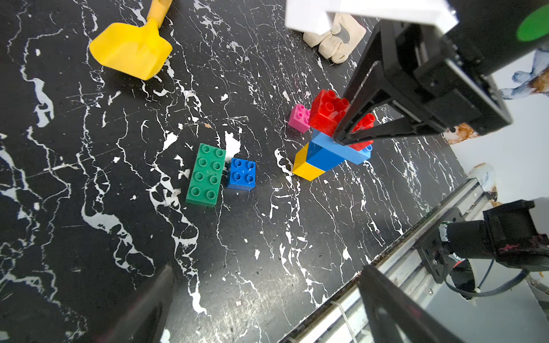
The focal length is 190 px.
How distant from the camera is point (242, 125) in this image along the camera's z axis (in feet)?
0.908

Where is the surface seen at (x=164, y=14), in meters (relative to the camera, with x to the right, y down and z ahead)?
(-0.146, -0.203, 0.268)

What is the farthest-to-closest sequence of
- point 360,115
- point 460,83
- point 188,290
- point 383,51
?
1. point 188,290
2. point 360,115
3. point 383,51
4. point 460,83

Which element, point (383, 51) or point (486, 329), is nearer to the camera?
point (383, 51)

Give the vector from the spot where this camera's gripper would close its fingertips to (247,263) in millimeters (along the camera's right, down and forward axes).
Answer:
(-24, 53, 125)

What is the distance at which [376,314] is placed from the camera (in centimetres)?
8.5

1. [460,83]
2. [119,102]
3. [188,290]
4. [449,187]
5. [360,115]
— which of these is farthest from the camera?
[449,187]

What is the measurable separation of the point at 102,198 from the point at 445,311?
528 mm

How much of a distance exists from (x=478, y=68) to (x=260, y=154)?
0.706ft

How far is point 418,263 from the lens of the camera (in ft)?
1.120

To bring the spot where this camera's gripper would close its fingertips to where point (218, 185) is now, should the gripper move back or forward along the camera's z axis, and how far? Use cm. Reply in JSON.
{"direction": "forward", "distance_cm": 11.9}

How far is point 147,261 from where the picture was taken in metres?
0.183

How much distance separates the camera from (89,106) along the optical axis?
0.203 meters

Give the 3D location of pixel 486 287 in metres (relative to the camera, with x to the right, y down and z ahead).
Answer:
(0.454, 0.233, 0.397)

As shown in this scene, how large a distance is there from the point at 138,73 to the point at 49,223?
160 mm

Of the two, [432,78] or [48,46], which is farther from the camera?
[48,46]

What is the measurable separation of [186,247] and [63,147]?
0.486ft

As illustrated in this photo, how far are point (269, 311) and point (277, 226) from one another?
0.285 ft

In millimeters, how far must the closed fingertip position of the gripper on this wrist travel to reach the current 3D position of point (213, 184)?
135

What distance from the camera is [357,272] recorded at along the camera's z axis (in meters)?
0.281

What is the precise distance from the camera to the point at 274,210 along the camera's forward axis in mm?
255

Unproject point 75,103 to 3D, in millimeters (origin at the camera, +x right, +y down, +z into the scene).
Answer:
(-201, -63, 199)

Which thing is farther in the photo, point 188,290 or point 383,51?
point 188,290

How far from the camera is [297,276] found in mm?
240

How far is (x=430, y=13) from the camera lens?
0.304 ft

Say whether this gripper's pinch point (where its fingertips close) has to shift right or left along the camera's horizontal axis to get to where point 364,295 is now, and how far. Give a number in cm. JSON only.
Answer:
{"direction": "right", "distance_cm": 4.7}

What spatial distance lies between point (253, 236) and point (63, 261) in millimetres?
171
